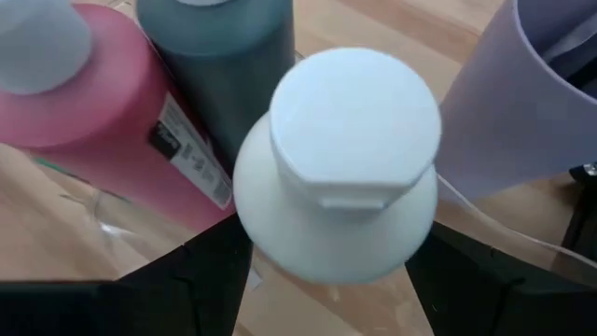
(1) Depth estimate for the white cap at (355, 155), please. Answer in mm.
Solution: About 49 millimetres from the camera.
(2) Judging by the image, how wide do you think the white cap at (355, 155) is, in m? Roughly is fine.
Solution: 0.03 metres
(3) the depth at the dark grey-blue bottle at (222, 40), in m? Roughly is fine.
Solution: The camera is 0.09 metres from the dark grey-blue bottle at (222, 40).
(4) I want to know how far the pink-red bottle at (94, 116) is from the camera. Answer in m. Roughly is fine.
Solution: Around 0.08 metres.
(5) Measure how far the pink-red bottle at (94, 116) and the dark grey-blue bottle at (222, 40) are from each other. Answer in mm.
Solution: Roughly 40 millimetres.
